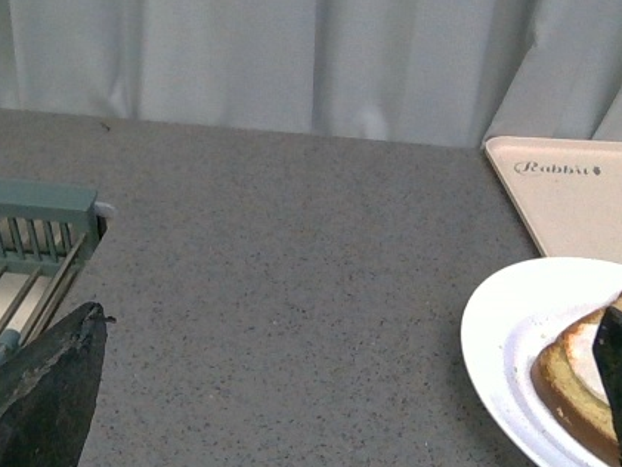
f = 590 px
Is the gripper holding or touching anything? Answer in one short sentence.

The gripper's fingers are spread wide apart and don't appear to be holding anything.

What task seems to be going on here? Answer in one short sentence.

The gripper may be moving in to handle a plate of food, though the exact task isn't clear.

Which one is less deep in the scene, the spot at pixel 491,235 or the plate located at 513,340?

the plate located at 513,340

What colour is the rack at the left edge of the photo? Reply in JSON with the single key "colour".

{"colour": "green"}

